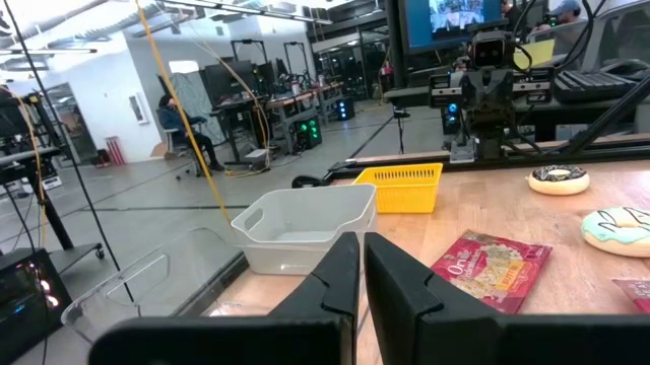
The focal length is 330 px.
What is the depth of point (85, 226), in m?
3.423
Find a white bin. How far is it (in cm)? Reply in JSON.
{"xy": [291, 224], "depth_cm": 56.8}
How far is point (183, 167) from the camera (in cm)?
506.0
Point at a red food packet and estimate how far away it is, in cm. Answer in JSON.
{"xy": [489, 264], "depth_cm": 38.1}
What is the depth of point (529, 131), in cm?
89.9
